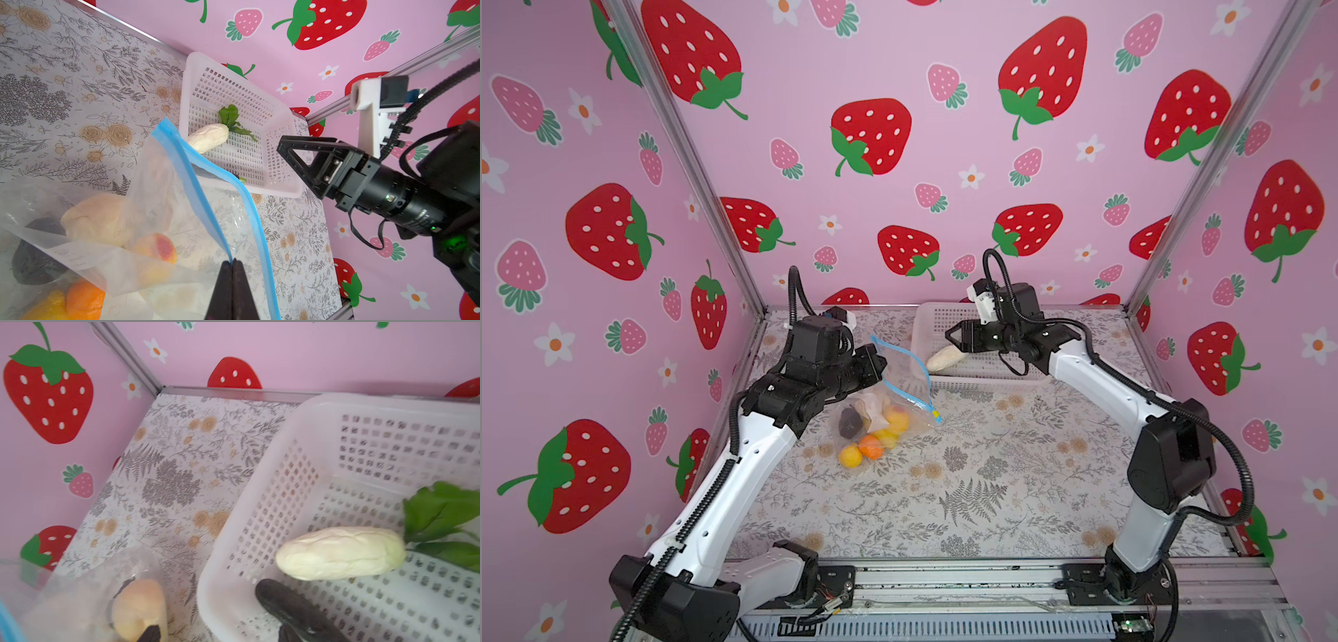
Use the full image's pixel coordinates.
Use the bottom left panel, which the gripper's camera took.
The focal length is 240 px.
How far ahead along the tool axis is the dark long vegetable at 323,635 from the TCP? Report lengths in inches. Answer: 3.8 inches.
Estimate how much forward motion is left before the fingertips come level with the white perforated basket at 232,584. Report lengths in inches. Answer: 5.6 inches.
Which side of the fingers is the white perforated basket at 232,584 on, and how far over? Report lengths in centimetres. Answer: 1.8 centimetres right.
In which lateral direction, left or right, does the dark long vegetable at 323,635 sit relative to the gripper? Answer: Right.
